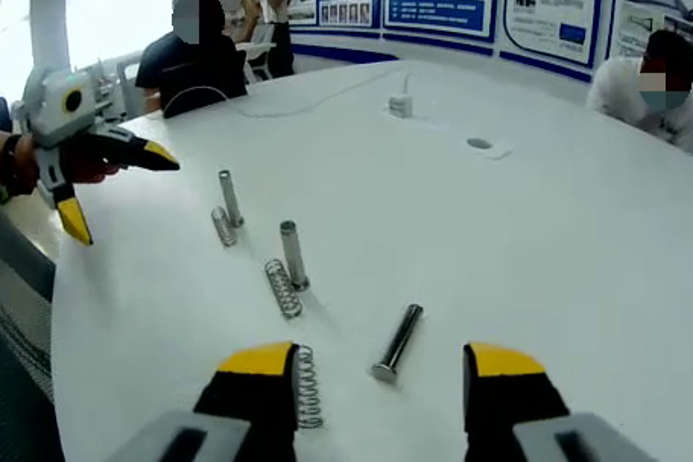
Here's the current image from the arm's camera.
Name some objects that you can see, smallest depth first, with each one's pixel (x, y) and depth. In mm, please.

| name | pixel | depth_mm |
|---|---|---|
| metal spring | [309, 411] | 152 |
| silver metal pin | [385, 371] | 166 |
| silver metal pin | [292, 251] | 214 |
| metal spring | [289, 303] | 218 |
| metal spring | [227, 234] | 276 |
| silver metal pin | [231, 205] | 284 |
| white power adapter | [400, 105] | 557 |
| white chair | [132, 94] | 1017 |
| white chair | [260, 43] | 2215 |

